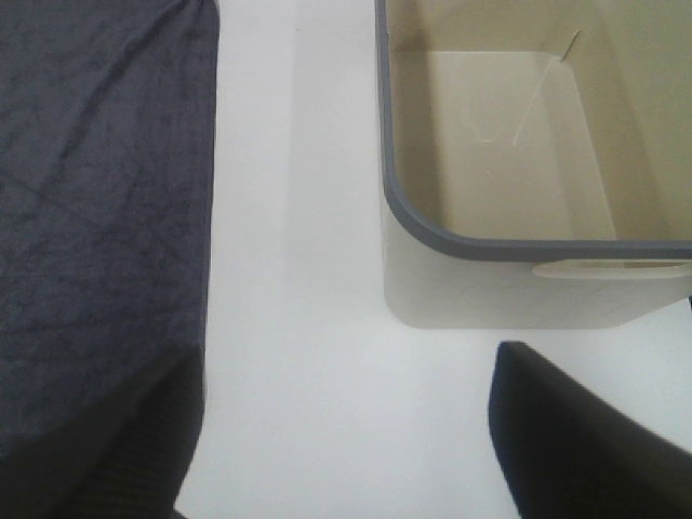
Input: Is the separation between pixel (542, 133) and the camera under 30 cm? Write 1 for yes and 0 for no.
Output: 0
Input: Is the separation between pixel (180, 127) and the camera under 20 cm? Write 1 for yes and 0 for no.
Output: 0
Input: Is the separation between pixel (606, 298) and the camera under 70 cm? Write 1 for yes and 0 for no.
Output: 1
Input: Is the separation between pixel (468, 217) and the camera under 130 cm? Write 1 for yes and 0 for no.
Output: 1
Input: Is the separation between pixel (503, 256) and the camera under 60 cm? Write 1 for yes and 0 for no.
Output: 1
